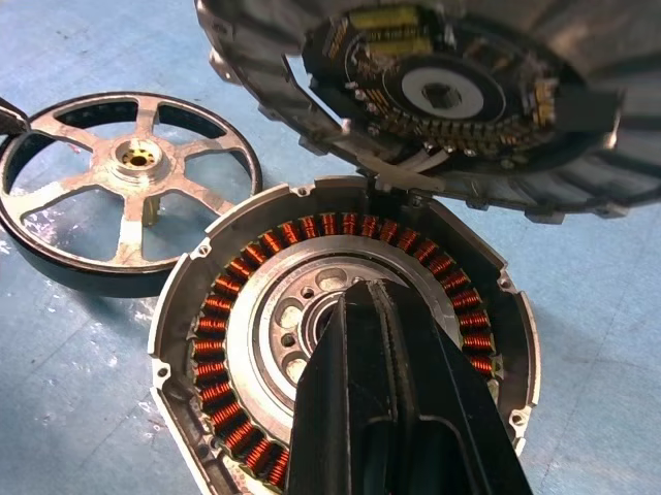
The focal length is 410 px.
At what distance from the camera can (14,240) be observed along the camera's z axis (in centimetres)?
12.2

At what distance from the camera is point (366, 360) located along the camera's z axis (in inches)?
2.61

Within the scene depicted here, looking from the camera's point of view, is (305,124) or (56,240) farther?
(56,240)

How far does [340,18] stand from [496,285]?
0.080 meters

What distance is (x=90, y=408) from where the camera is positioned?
0.417 feet

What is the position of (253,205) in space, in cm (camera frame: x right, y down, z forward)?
(-2.2, -1.3, 12.5)

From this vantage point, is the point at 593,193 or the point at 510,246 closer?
the point at 593,193

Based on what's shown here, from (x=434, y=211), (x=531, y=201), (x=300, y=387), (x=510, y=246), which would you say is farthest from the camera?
(x=510, y=246)

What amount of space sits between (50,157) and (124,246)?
9.0 centimetres

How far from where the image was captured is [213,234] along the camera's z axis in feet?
0.391

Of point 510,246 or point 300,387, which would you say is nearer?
point 300,387

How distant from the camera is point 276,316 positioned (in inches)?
4.37

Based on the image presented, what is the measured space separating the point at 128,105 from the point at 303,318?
0.378 feet

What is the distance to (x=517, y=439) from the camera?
91 millimetres

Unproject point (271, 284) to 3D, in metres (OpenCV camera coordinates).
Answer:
(-0.015, 0.010, 0.116)

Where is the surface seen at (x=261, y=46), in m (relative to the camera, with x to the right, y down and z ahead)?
(-0.012, -0.038, 0.077)

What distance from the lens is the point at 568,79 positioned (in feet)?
0.198

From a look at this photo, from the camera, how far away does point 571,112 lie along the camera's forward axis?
0.220 feet

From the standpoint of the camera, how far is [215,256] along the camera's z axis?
12.0cm

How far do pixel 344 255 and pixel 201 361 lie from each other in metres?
0.049

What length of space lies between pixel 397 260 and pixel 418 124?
41 mm

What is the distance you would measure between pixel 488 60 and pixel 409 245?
6.6 cm

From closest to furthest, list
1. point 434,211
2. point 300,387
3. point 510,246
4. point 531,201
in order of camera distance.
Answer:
point 300,387 < point 531,201 < point 434,211 < point 510,246
